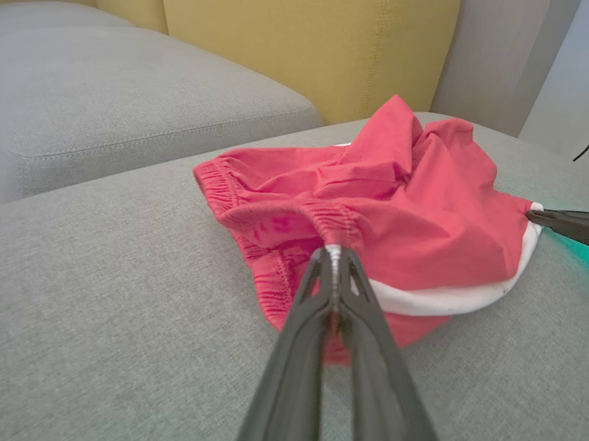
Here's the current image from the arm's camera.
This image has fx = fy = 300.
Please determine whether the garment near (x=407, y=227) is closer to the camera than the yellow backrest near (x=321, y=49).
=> Yes.
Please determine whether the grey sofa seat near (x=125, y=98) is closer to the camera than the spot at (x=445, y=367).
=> No.
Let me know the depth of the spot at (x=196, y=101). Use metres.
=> Estimated at 0.552 m.
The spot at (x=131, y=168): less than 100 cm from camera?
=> Yes.
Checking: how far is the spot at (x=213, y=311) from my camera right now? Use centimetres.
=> Depth: 17.0 cm.
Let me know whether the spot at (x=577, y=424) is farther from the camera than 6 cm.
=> Yes.
